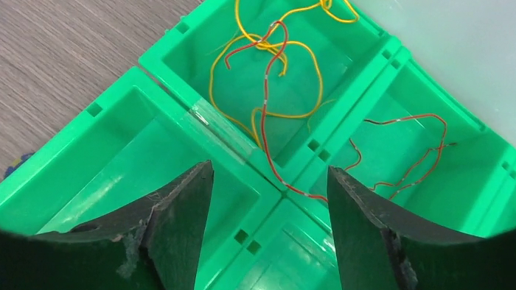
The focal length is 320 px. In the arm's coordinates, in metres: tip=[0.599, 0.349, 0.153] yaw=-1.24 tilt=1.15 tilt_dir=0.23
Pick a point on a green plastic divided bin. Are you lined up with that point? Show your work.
Green plastic divided bin: at (135, 139)
Going straight down, the gripper lands at: (252, 183)
Error right in the image ≈ -0.084 m
Error up in the image ≈ 0.041 m
Image right, in the arm's axes = (cos(yaw), sin(yaw)) = (cos(-1.24), sin(-1.24)) = (0.325, -0.946)
Image up, in the arm's axes = (-sin(yaw), cos(yaw)) = (0.946, 0.325)
Move = error right * image right + error up * image up = -0.084 * (0.325, -0.946) + 0.041 * (0.946, 0.325) = (0.011, 0.093) m
Target = tip + move = (0.599, 0.349) + (0.011, 0.093) = (0.610, 0.442) m
Distance to move = sqrt(0.011^2 + 0.093^2) = 0.094 m
Lined up (within 0.02 m)? 0.094 >= 0.02, so no
